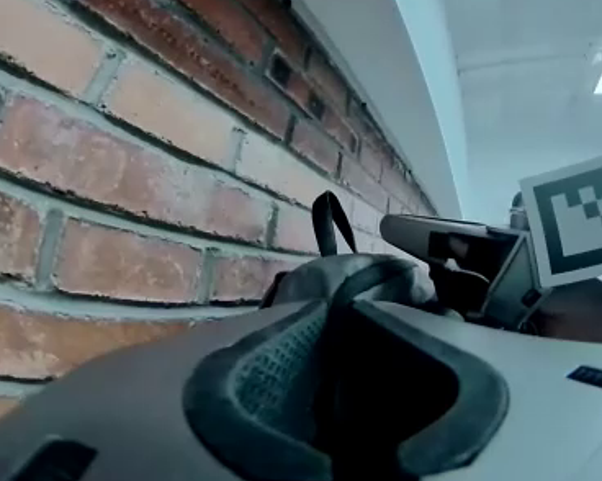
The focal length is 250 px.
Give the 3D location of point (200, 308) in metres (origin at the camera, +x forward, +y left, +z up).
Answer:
(0.215, 0.087, -0.060)

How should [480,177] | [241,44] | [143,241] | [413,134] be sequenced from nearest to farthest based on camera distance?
[143,241], [241,44], [413,134], [480,177]

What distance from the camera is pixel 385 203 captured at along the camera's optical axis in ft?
1.781

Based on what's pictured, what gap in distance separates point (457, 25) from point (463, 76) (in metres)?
0.582

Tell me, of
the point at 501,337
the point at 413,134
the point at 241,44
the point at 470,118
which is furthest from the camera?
the point at 470,118

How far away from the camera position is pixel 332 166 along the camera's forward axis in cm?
35.4

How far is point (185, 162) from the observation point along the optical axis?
0.187 meters

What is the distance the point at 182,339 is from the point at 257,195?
18.4cm

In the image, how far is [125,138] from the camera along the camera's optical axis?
148 mm

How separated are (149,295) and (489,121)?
3369mm

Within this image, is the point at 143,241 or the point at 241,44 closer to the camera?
the point at 143,241

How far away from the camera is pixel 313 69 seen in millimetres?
290

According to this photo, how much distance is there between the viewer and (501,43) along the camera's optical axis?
1.160 meters

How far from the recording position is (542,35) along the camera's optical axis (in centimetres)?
90.8

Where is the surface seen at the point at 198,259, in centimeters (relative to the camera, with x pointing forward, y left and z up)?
(21.0, 8.6, -1.8)

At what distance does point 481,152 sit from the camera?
2.729 metres

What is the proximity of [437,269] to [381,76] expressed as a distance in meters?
0.276

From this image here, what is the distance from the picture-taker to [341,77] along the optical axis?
0.344 metres

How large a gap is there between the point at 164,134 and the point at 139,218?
6.4cm

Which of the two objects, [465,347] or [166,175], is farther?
[166,175]

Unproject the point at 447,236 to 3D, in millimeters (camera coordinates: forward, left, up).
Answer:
(165, -108, -1)

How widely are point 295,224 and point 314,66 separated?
8.89 inches

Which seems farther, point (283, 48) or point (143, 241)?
point (283, 48)
